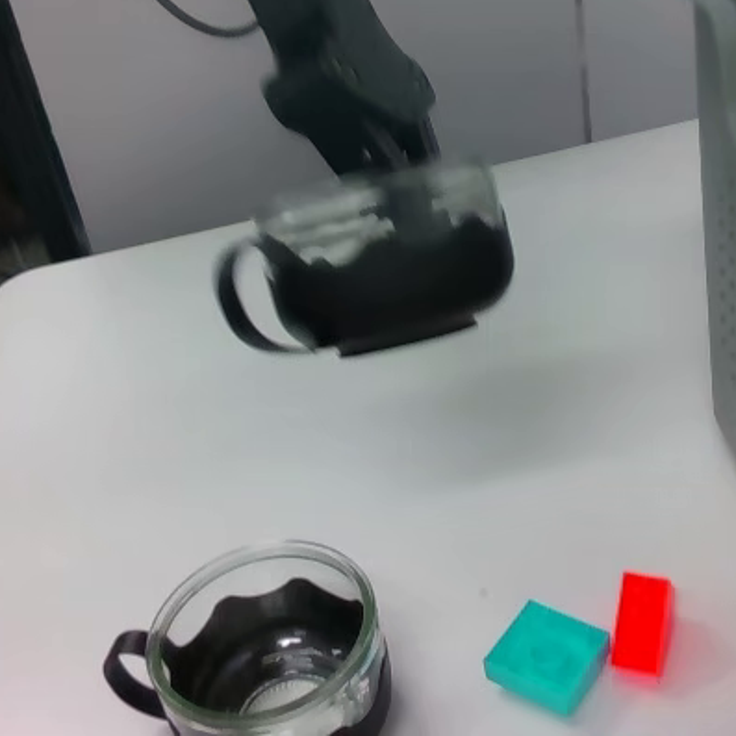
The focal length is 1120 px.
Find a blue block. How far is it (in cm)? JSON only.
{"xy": [551, 653], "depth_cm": 37.4}
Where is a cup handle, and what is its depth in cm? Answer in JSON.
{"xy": [130, 690], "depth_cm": 38.1}
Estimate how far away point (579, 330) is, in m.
0.551
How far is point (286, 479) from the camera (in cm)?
49.4
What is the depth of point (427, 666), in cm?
39.3
